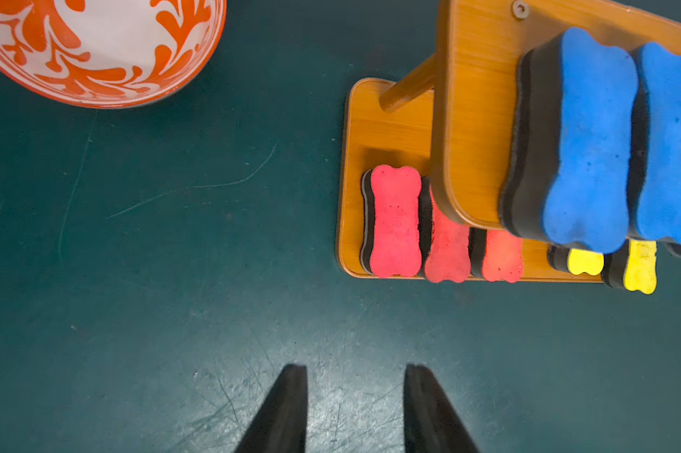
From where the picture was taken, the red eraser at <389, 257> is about 24.0 cm away.
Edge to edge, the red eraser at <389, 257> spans 3.6 cm.
